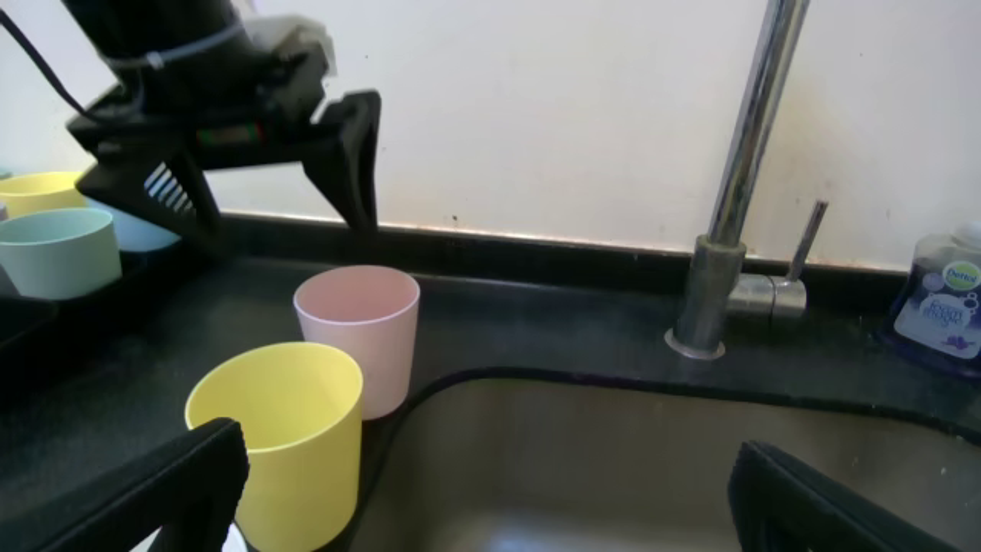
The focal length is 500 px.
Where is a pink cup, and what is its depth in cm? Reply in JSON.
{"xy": [360, 328], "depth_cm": 28.2}
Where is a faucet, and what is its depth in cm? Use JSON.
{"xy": [736, 230], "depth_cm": 36.7}
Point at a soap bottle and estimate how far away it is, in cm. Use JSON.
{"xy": [943, 299], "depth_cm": 39.5}
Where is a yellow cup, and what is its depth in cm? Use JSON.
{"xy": [284, 430], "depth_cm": 26.4}
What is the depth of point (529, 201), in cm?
48.0
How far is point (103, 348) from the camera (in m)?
0.382
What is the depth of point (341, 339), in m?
0.286
